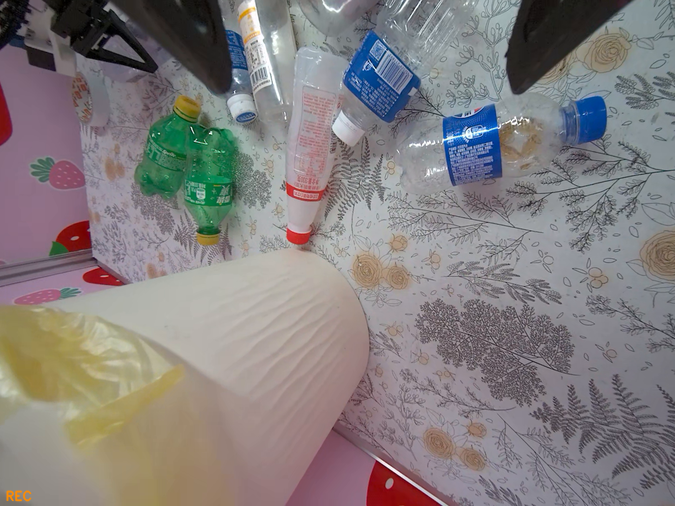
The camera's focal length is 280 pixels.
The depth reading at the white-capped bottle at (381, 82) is 24.1 cm.
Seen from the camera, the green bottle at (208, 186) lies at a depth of 41.1 cm.
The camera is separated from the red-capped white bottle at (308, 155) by 30.6 cm.
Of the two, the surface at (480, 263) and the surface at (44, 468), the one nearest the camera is the surface at (44, 468).
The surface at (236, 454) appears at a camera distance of 19.0 cm.
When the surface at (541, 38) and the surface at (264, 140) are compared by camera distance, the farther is the surface at (264, 140).
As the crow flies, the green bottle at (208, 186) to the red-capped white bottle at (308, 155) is 18.1 cm.
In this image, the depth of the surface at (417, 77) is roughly 24.5 cm.
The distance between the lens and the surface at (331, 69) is 27.0 cm.
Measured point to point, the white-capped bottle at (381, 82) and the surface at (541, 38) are 19.6 cm apart.
